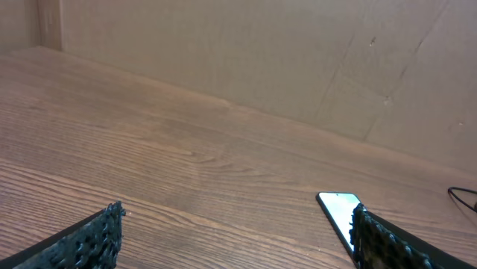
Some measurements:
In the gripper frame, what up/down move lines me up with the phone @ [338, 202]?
19.0 centimetres down
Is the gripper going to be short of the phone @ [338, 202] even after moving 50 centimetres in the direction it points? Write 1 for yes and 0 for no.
0
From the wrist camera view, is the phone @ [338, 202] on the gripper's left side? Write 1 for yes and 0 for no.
0
